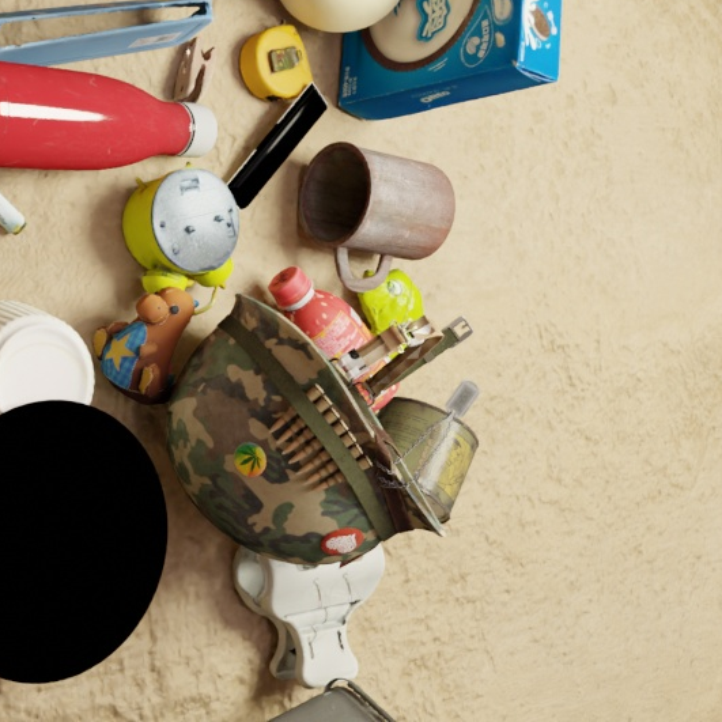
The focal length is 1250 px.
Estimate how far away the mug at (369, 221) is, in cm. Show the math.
Edges: (297, 217), (454, 217)
Physical size across the view ≈ 13.4 cm
Size in the image = 454 − 297 = 157 px
Distance from the camera = focal length × physical size / size in the image = 1250 × 13.4 / 157 = 106.7 cm
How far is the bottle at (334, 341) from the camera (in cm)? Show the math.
Edges: (280, 270), (395, 393)
Physical size across the view ≈ 14.0 cm
Size in the image = √((395 − 280)² + (393 − 270)²) = 168 px
Distance from the camera = focal length × physical size / size in the image = 1250 × 14.0 / 168 = 104.2 cm
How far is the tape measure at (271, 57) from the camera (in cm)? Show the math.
Edges: (282, 23), (282, 99)
Physical size across the view ≈ 6.4 cm
Size in the image = 99 − 23 = 76 px
Distance from the camera = focal length × physical size / size in the image = 1250 × 6.4 / 76 = 105.3 cm
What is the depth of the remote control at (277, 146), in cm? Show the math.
Edges: (320, 92), (233, 198)
Physical size across the view ≈ 11.4 cm
Size in the image = √((320 − 233)² + (198 − 92)²) = 137 px
Distance from the camera = focal length × physical size / size in the image = 1250 × 11.4 / 137 = 104.0 cm
